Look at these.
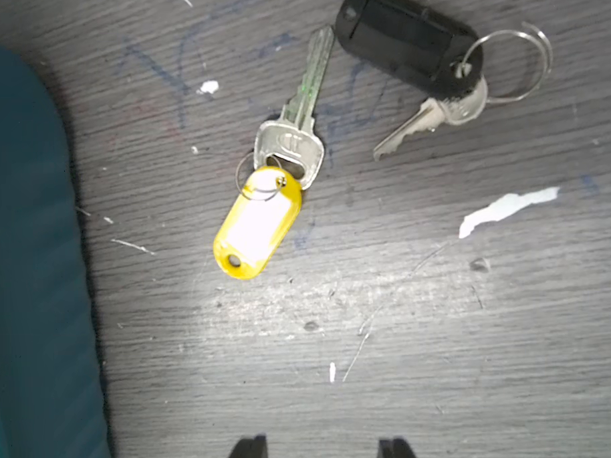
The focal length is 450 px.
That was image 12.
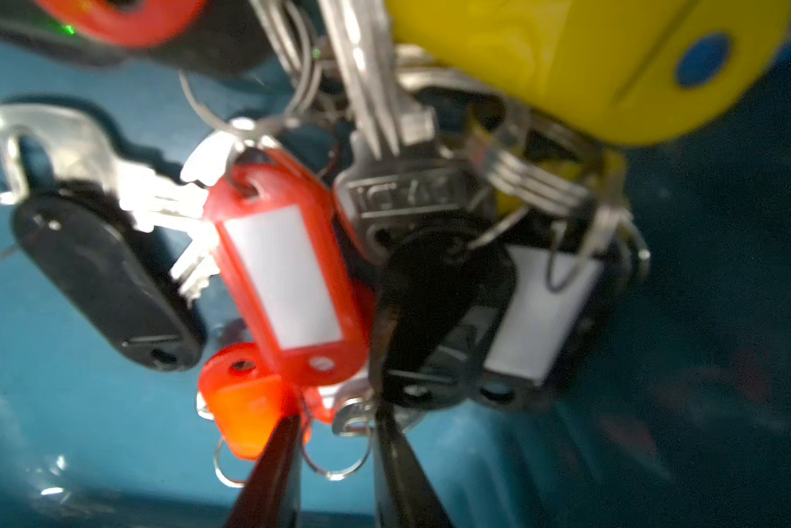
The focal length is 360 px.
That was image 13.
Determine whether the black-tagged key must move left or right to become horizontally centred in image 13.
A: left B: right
B
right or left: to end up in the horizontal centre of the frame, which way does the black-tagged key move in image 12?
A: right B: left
B
